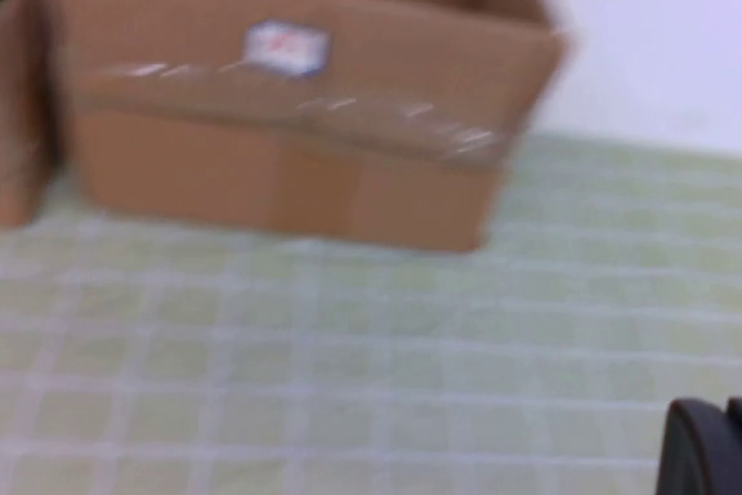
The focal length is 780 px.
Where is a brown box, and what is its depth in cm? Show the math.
Location: (318, 77)
Edge pixels: (65, 85), (545, 85)
Size in pixels = 545 - 65 = 480 px
Physical size: about 28.2 cm
Distance = focal length * physical size / size in pixels = 780 * 28.2 / 480 = 45.8 cm
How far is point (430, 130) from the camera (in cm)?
48.4
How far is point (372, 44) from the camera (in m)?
0.439
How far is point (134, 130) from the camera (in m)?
0.491
